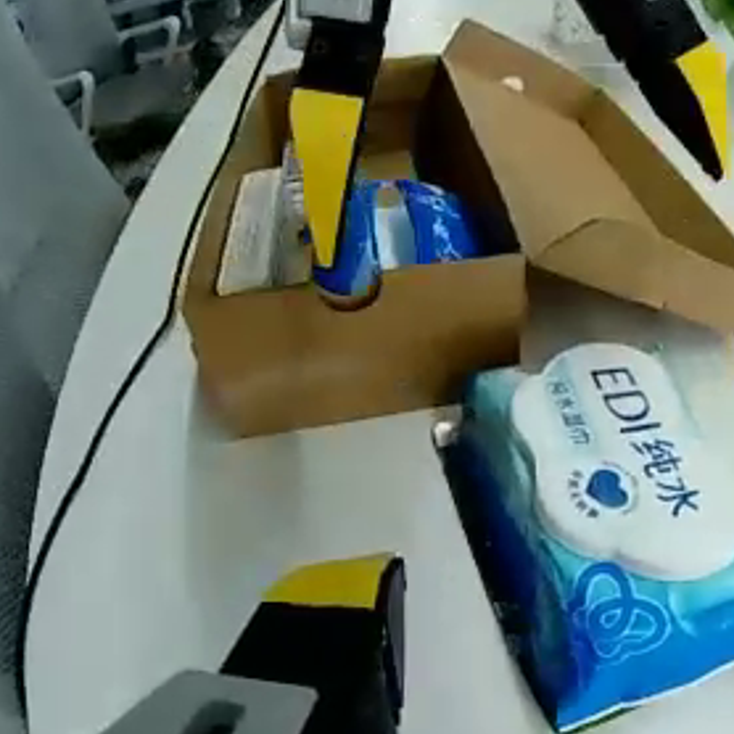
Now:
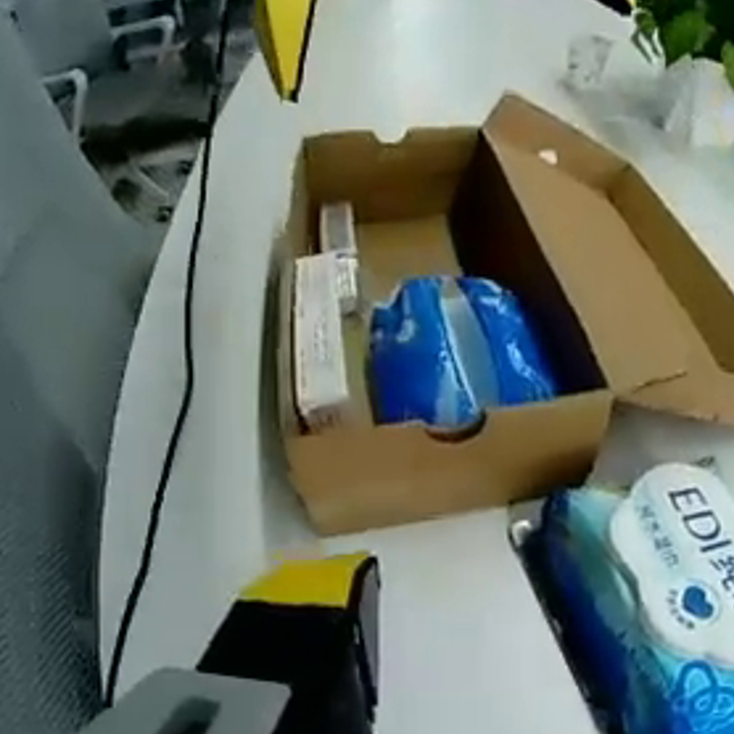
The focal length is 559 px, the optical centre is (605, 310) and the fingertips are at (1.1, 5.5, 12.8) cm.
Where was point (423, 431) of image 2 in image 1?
[319, 297]
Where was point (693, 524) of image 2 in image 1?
[615, 403]
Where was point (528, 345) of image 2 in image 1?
[460, 236]
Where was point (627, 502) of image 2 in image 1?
[537, 378]
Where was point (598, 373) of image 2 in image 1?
[512, 238]
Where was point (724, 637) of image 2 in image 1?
[640, 533]
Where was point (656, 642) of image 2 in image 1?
[550, 534]
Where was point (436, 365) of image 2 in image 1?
[357, 253]
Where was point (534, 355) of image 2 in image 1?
[464, 243]
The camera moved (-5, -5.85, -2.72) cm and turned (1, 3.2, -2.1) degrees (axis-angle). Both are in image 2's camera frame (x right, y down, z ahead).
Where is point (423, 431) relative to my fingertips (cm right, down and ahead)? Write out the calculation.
Same point in image 1: (319, 297)
Lens distortion: too large to triangulate
Estimated depth ≈ 22.4 cm
Right of the camera ≈ -7.7 cm
Down from the camera ≈ 5.1 cm
From the fingertips = (right, down, depth) - fingertips = (-7.7, 5.1, 22.4) - (1.1, 5.5, 12.8) = (-8.8, -0.4, 9.6) cm
Between the fingers? no
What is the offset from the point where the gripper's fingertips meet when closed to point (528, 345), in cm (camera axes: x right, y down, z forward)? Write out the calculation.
Same point in image 1: (460, 236)
Lens distortion: small
Without the rotation = (460, 236) rotated by (-1, -3.2, 2.1) degrees = (429, 239)
Parallax in y = 239 - 345 = -106 px
Pixels from centre = 239 - 310 = -71 px
Depth = (focal length × move down - pixels from centre × move ahead) / parallax = (559 × (-5.85) - (-71) × (-2.72)) / (-106) = (-3270.15 - 193.12) / (-106) = -3463.27 / (-106) = 32.7 cm
Right of the camera = (x - centre x) × depth / focal length = (528 - 605) × 32.7 / 559 = -4.5 cm
Down from the camera = (y - centre y) × depth / focal length = (345 - 310) × 32.7 / 559 = 2.0 cm
From the fingertips = (right, down, depth) - fingertips = (-4.5, 2.0, 32.7) - (1.1, 5.5, 12.8) = (-5.6, -3.5, 19.9) cm
Between the fingers? no
